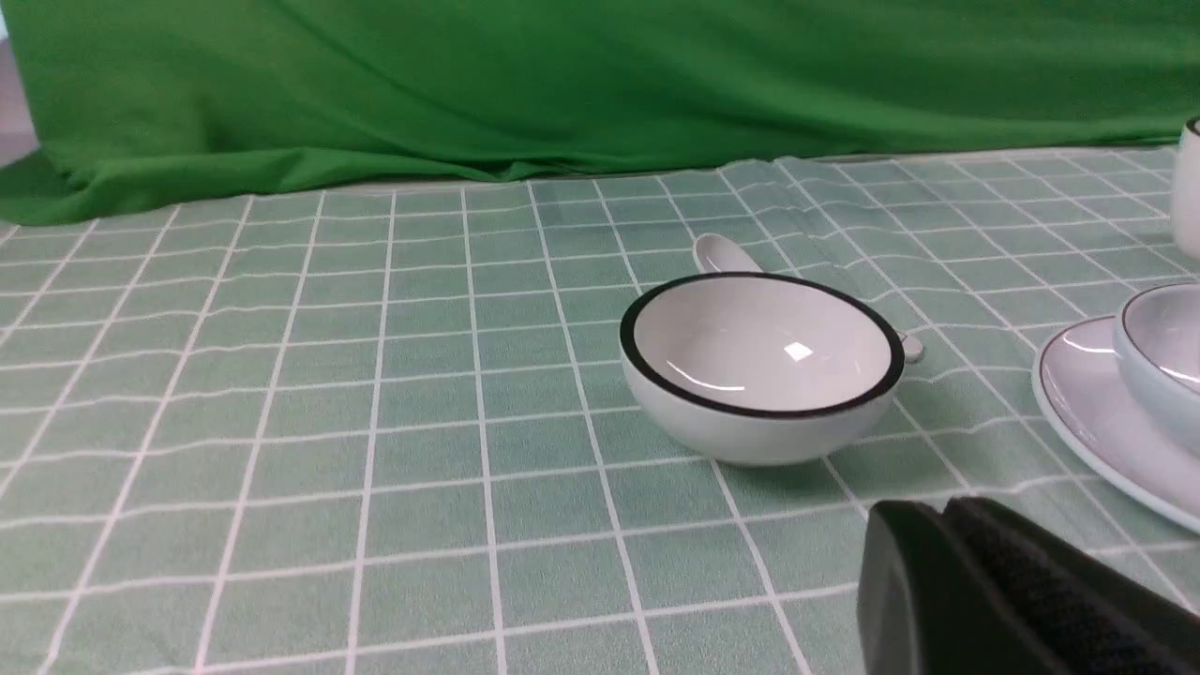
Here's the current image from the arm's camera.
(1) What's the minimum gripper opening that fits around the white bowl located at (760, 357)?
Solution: The estimated width of the white bowl located at (760, 357) is 10.7 cm.
